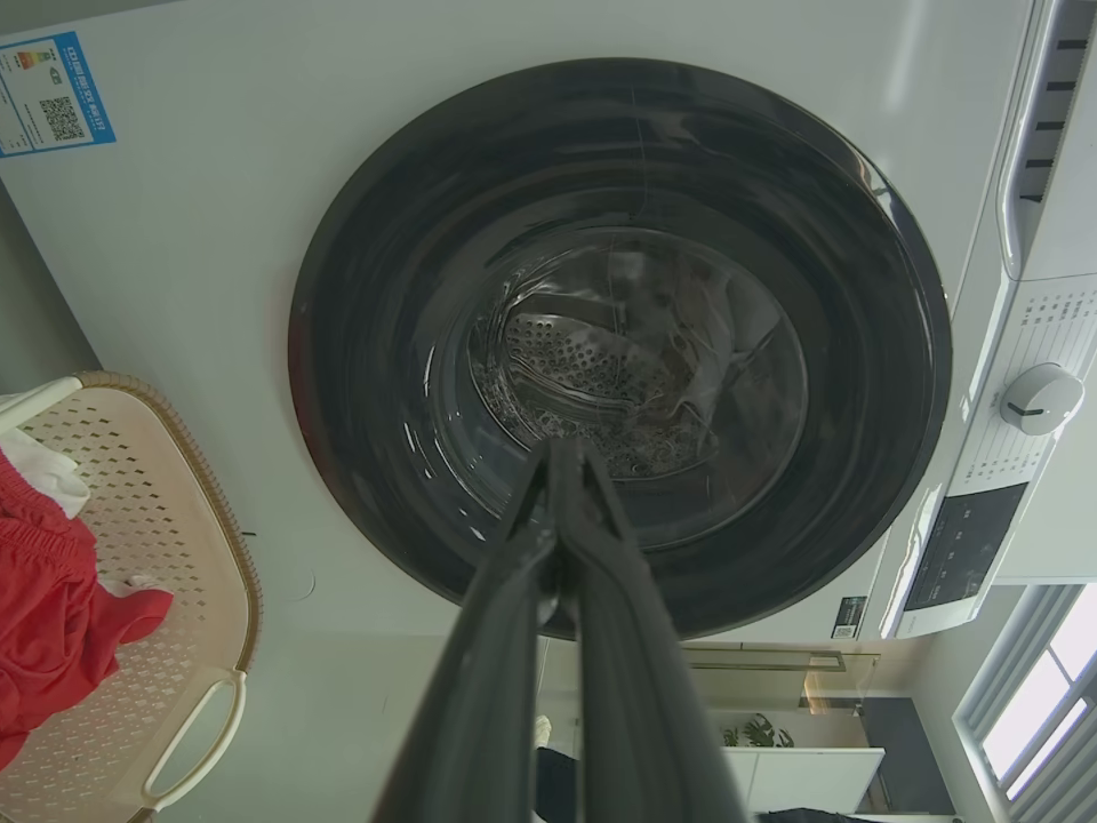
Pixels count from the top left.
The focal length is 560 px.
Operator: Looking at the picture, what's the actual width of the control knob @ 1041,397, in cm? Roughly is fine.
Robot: 5 centimeters.
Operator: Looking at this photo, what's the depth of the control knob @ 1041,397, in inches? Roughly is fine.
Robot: 17 inches.
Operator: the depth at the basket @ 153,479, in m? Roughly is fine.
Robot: 0.44 meters.
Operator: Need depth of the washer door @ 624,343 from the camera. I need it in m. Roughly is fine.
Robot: 0.47 meters.
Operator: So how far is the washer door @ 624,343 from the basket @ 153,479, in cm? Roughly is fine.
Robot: 40 centimeters.
